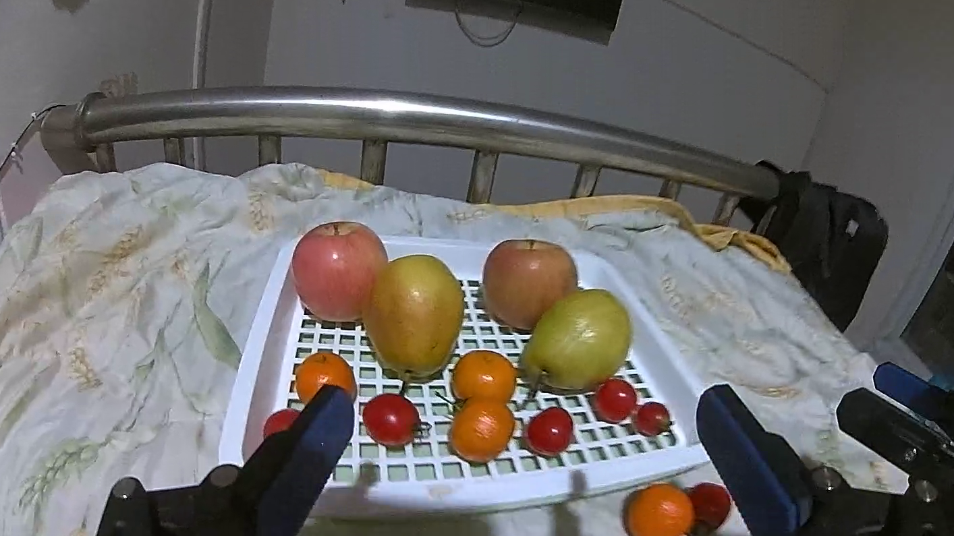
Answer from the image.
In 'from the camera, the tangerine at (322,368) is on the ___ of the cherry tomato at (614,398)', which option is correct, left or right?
left
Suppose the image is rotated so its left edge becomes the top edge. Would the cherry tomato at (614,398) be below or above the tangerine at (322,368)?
below
